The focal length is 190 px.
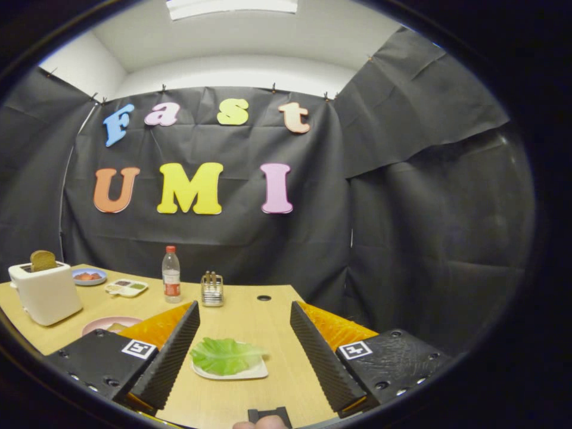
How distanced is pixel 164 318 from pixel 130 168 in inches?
45.24

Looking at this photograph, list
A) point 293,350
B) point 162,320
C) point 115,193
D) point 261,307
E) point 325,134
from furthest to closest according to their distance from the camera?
point 325,134 → point 115,193 → point 261,307 → point 293,350 → point 162,320

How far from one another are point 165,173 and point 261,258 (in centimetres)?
75.4

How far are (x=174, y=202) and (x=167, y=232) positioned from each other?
0.18m

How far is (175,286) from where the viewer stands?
1.749ft

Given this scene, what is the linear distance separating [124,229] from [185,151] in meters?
0.62

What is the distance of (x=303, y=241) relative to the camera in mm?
1025

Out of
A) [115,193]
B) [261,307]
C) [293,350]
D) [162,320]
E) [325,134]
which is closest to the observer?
[162,320]

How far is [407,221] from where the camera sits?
2.149 ft

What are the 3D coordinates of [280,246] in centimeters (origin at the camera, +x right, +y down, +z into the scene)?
(-2.8, 19.5, 101.8)

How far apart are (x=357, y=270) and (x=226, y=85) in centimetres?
156.7

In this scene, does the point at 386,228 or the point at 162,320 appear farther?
the point at 386,228

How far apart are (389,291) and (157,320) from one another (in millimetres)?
856

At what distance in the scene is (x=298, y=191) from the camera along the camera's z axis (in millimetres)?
1040

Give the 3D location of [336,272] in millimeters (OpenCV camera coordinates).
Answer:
(293, 367, 1009)

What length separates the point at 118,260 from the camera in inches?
28.95

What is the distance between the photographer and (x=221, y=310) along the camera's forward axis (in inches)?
21.16

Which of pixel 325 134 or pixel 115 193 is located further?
pixel 325 134

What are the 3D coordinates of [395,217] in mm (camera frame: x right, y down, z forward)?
(473, 11, 725)

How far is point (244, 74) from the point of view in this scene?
1044 millimetres

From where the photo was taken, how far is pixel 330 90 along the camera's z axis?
1163 millimetres

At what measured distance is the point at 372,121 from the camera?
2.625 ft

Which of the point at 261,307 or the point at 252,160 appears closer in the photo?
the point at 261,307
